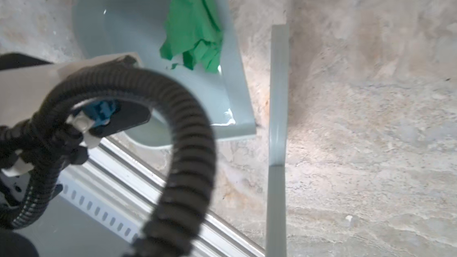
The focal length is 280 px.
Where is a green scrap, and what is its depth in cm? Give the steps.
Position in the image: (192, 27)
Edge pixels: (167, 17), (219, 23)
Size in the image = √((219 − 167)² + (23 − 17)²) = 52 px
Physical size ≈ 3.5 cm
Depth = focal length × physical size ÷ size in the image = 280 × 3.5 ÷ 52 = 18.8 cm
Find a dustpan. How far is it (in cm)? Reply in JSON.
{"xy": [126, 19], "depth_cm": 22.1}
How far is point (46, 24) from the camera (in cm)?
24.0
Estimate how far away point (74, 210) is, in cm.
35.7
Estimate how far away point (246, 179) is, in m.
0.270
